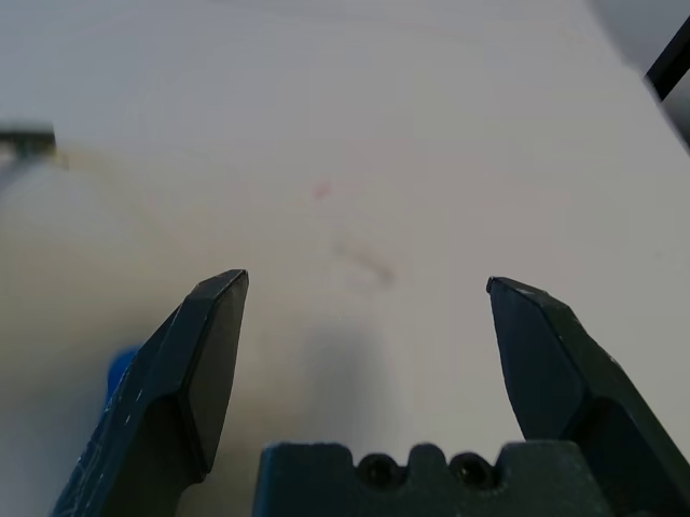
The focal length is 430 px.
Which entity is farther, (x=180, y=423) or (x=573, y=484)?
(x=180, y=423)

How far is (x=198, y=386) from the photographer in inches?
3.27

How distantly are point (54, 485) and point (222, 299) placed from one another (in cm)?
9.8

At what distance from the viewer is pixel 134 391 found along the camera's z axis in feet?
0.249

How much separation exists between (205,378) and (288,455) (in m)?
0.035

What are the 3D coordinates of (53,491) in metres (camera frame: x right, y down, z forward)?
(-0.093, 0.076, 0.136)

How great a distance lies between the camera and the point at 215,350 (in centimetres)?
9.4

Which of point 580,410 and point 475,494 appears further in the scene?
point 580,410

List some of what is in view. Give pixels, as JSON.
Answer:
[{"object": "eraser", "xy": [116, 372]}]

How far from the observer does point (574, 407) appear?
79mm

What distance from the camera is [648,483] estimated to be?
0.066 m

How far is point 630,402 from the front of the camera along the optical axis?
73mm

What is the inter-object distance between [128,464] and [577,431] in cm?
8.1

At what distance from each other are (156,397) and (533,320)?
8.2cm

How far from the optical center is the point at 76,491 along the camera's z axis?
0.060 metres

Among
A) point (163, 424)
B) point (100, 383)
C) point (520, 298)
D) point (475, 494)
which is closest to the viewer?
point (475, 494)

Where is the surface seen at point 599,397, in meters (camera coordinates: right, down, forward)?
(0.046, 0.025, 0.074)

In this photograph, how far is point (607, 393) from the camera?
75mm
